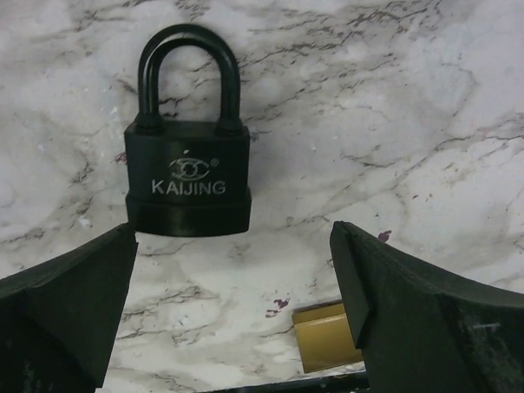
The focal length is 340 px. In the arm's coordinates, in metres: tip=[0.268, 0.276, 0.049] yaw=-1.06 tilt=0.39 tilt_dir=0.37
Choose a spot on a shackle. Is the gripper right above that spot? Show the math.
Shackle: pixel (199, 36)
Where the gripper would land: (235, 224)
Error right in the image ≈ -0.011 m
Error up in the image ≈ 0.076 m
Image right, in the arm's axes = (cos(yaw), sin(yaw)) = (cos(-1.06), sin(-1.06)) = (0.489, -0.872)
Image up, in the arm's axes = (-sin(yaw), cos(yaw)) = (0.872, 0.489)
Move = error right * image right + error up * image up = -0.011 * (0.489, -0.872) + 0.076 * (0.872, 0.489) = (0.061, 0.047) m
Target = tip + move = (0.268, 0.276) + (0.061, 0.047) = (0.329, 0.323) m
Distance to move = sqrt(0.061^2 + 0.047^2) = 0.077 m
Lined up (within 0.02 m)? 0.077 >= 0.02, so no
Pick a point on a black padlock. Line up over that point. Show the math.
Black padlock: pixel (187, 167)
Where the gripper would land: (235, 224)
Error right in the image ≈ -0.018 m
Error up in the image ≈ 0.029 m
Image right, in the arm's axes = (cos(yaw), sin(yaw)) = (cos(-1.06), sin(-1.06)) = (0.489, -0.872)
Image up, in the arm's axes = (-sin(yaw), cos(yaw)) = (0.872, 0.489)
Move = error right * image right + error up * image up = -0.018 * (0.489, -0.872) + 0.029 * (0.872, 0.489) = (0.016, 0.030) m
Target = tip + move = (0.268, 0.276) + (0.016, 0.030) = (0.284, 0.306) m
Distance to move = sqrt(0.016^2 + 0.030^2) = 0.034 m
Lined up already (within 0.02 m)? 0.034 >= 0.02, so no
